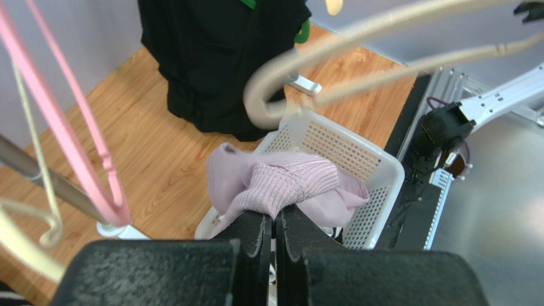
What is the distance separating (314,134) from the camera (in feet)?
1.99

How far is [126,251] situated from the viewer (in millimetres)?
32

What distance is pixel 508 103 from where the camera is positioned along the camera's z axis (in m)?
0.51

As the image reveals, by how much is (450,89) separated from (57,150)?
1.01 metres

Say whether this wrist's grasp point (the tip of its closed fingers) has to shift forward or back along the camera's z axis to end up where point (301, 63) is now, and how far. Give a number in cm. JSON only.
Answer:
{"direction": "forward", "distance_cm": 7.1}

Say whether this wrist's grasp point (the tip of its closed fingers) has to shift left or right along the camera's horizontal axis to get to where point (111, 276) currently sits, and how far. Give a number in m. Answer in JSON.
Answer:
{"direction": "left", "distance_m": 0.018}

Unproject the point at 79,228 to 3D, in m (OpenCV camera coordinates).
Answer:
(-0.394, 0.147, 0.547)

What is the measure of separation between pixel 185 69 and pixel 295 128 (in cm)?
26.0

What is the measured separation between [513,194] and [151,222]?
0.81m

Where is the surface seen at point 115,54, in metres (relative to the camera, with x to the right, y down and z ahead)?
(-0.416, -0.263, 0.710)

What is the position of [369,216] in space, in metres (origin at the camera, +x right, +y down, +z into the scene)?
(0.180, 0.118, 0.529)

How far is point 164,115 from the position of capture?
676 mm

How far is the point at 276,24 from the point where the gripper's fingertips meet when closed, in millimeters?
296

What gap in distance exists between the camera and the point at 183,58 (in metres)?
0.56

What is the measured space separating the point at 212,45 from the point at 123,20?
1.156 feet

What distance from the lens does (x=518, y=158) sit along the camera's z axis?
67.8cm

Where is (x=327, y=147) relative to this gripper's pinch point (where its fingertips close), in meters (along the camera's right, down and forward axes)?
(0.114, -0.037, 0.465)

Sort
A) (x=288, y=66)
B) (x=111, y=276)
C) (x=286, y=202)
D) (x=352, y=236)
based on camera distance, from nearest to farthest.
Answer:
1. (x=111, y=276)
2. (x=286, y=202)
3. (x=288, y=66)
4. (x=352, y=236)

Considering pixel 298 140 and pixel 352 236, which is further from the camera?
pixel 298 140

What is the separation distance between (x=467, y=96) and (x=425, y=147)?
0.28 meters

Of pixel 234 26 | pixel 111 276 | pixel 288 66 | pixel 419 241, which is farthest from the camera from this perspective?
pixel 419 241

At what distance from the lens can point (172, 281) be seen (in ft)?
0.10

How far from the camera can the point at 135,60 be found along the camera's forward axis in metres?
0.75

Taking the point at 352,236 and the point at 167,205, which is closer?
the point at 352,236

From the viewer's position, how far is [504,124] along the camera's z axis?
0.72 meters

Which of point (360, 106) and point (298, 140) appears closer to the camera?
point (298, 140)

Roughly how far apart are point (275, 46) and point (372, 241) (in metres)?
0.35
